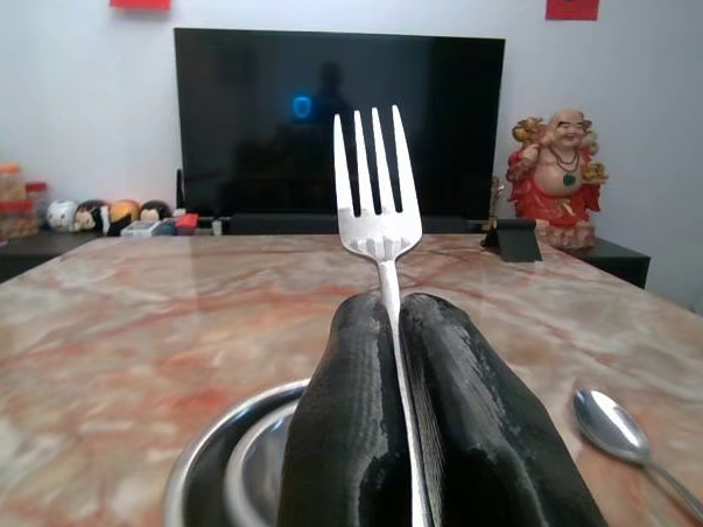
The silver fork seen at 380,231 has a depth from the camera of 12.9 cm.
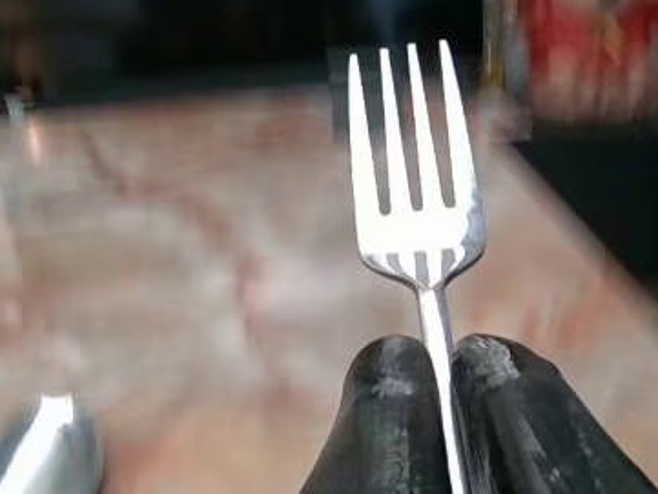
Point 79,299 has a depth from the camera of 39.2 cm.
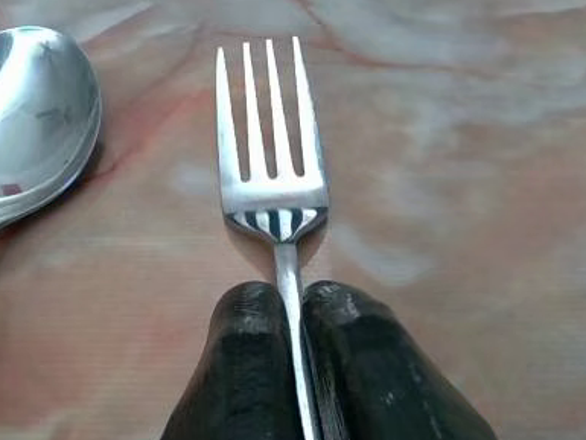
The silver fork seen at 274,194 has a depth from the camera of 13.6 cm.
